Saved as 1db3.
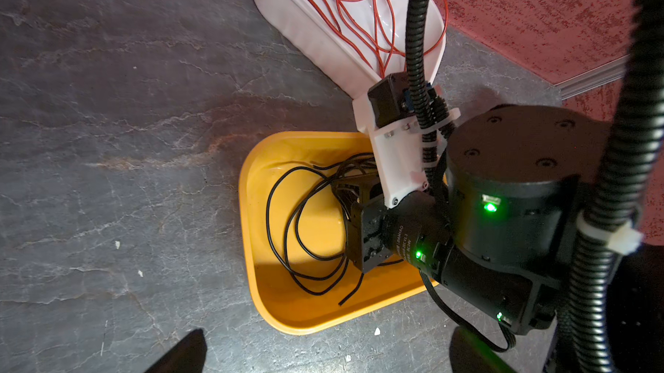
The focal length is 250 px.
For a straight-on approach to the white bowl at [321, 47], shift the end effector 2 millimetres to the left and 107 millimetres up.
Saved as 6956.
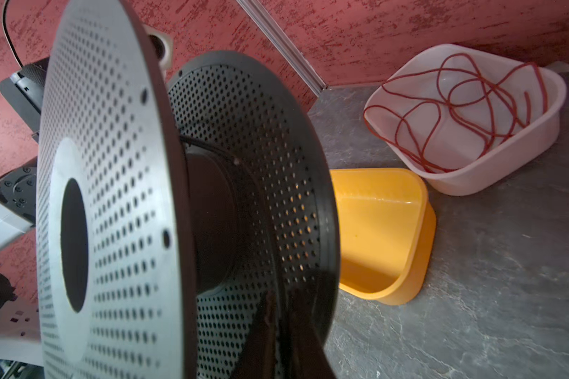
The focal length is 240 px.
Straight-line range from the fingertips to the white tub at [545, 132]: 332 millimetres.
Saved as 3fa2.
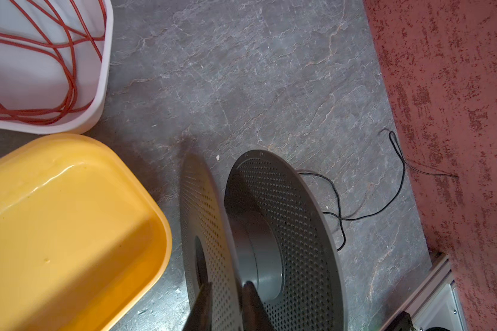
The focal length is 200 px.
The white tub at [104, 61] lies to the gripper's left.
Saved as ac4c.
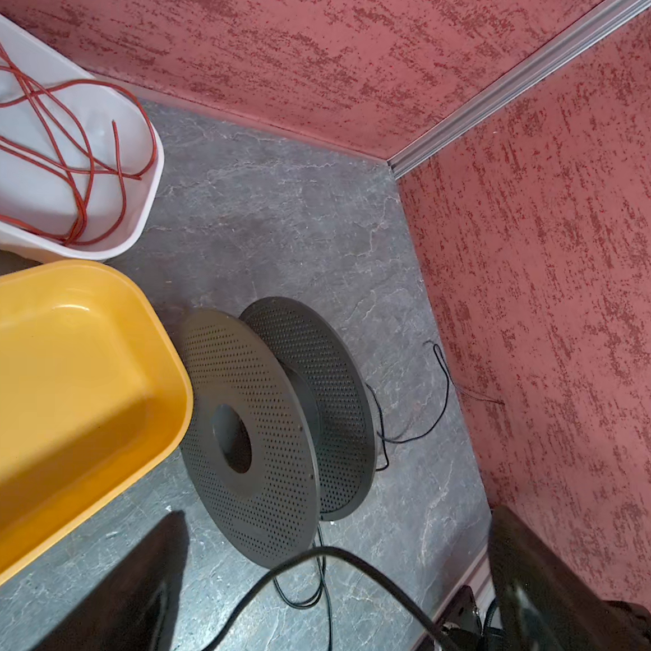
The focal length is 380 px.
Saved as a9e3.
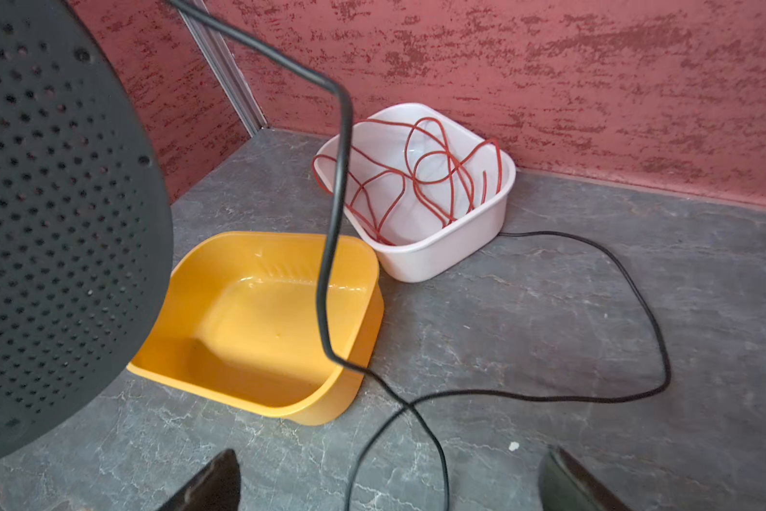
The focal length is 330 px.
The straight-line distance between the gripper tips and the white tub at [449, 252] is 239 millimetres.
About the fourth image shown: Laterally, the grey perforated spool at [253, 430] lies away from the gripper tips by 60 millimetres to the left.
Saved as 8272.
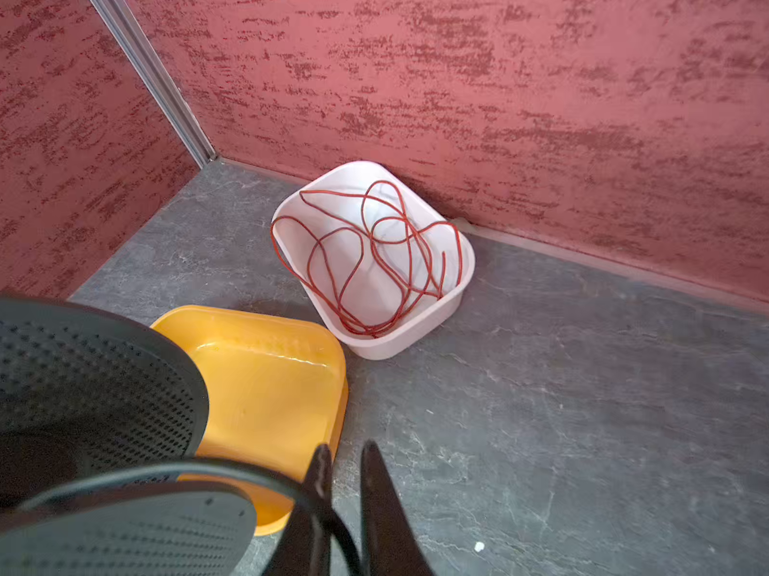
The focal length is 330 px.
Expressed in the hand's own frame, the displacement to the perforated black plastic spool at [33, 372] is 101 millimetres to the left, 12 millimetres up and 23 millimetres forward.
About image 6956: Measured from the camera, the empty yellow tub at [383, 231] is 359 millimetres away.
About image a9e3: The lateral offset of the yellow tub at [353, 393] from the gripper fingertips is 24 millimetres to the left.
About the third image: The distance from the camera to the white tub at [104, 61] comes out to 196 millimetres.
